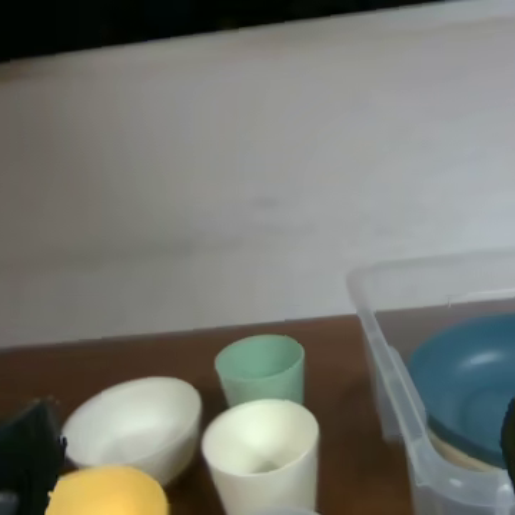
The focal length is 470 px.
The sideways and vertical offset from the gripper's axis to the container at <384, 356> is 6.2 centimeters right and 11.5 centimeters down.
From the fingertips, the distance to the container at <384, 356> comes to 21.3 centimeters.
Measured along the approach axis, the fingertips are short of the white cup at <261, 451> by 17.8 centimeters.
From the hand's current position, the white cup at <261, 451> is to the left.
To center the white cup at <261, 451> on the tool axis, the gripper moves 1.9 centimeters left and 21.1 centimeters down.
